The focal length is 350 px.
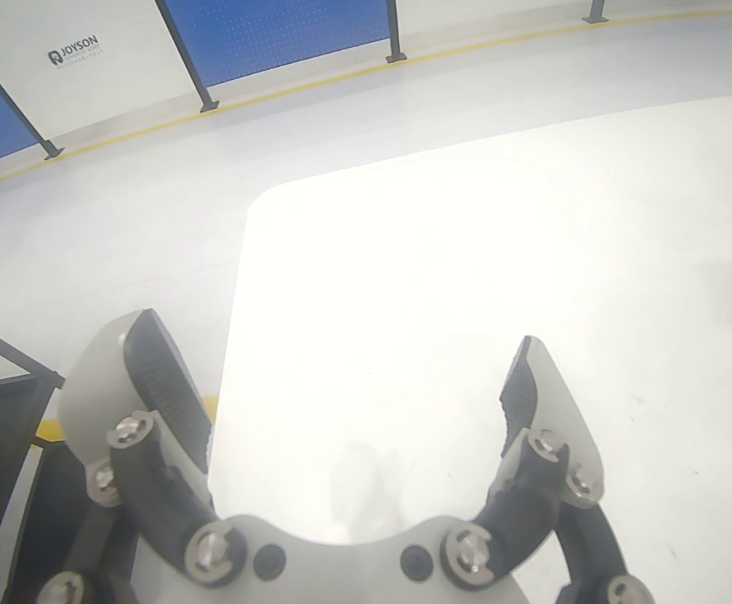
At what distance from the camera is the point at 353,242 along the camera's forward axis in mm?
380

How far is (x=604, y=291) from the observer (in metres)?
0.289

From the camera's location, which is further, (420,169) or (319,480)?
(420,169)

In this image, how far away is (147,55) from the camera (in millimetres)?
2442

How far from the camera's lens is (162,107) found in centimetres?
278.0

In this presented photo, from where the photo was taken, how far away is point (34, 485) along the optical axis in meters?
0.979

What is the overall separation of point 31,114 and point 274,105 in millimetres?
2032

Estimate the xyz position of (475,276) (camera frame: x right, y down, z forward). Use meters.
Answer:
(0.099, -0.023, 0.323)

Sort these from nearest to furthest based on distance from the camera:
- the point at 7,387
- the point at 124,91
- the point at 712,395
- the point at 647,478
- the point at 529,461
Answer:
1. the point at 529,461
2. the point at 647,478
3. the point at 712,395
4. the point at 7,387
5. the point at 124,91

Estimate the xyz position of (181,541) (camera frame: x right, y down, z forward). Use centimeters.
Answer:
(-3.5, 4.6, 6.1)

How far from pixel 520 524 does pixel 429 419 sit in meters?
0.183

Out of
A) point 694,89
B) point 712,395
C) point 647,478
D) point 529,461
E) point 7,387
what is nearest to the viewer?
point 529,461

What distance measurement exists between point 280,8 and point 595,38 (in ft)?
7.121

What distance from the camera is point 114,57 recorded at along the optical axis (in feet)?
7.875

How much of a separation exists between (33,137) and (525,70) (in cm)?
386.0

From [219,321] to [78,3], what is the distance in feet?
8.273

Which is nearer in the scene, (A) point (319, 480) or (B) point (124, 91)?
(A) point (319, 480)

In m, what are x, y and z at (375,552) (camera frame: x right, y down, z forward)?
(0.002, 0.044, 0.058)

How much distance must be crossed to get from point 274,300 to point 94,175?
3.008m

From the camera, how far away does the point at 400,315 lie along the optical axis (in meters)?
0.308

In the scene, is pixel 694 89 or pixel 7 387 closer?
pixel 7 387

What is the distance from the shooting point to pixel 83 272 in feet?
5.784

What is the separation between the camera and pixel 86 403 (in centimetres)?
8.2
